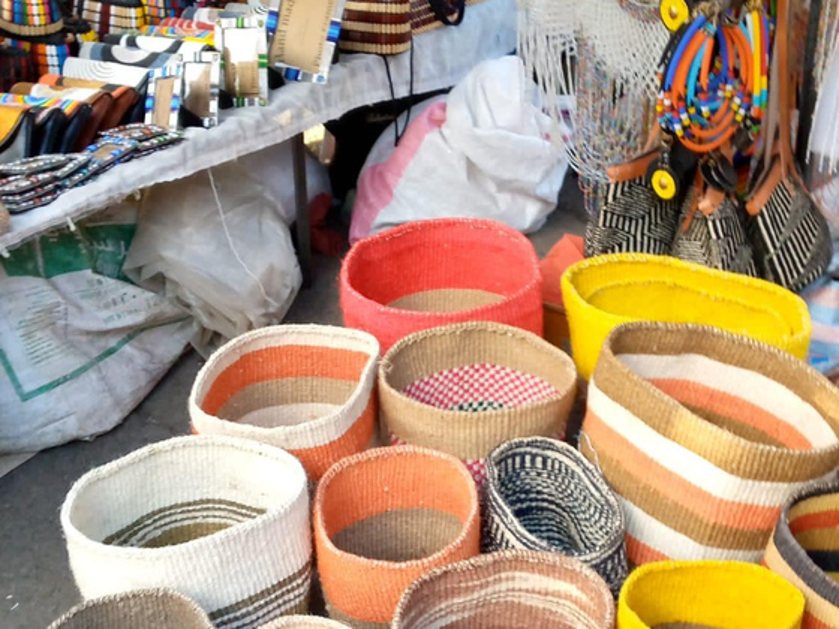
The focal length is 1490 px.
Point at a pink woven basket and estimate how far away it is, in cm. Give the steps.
Location: (441, 279)
Edges: (339, 286), (537, 271)
Size in pixels = √((537 − 339)² + (286 − 271)²) = 199 px
Actual size ≈ 33.1 cm
Distance = focal length × actual size / size in pixels = 1490 × 33.1 / 199 = 247.8 cm
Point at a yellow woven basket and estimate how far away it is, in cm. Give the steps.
Location: (676, 303)
Edges: (562, 294), (808, 312)
Size in pixels = √((808 − 562)² + (312 − 294)²) = 247 px
Actual size ≈ 38.9 cm
Distance = focal length × actual size / size in pixels = 1490 × 38.9 / 247 = 234.7 cm
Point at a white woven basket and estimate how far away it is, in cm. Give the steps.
Location: (198, 529)
Edges: (60, 514), (309, 541)
Size in pixels = √((309 − 60)² + (541 − 514)²) = 250 px
Actual size ≈ 32.3 cm
Distance = focal length × actual size / size in pixels = 1490 × 32.3 / 250 = 192.5 cm
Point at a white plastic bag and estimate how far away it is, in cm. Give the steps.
Location: (465, 159)
Edges: (354, 208), (549, 123)
Size in pixels = √((549 − 354)² + (208 − 123)²) = 213 px
Actual size ≈ 48.7 cm
Distance = focal length × actual size / size in pixels = 1490 × 48.7 / 213 = 340.7 cm
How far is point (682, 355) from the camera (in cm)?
215.1
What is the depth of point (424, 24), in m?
3.527
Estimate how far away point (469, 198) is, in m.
3.422
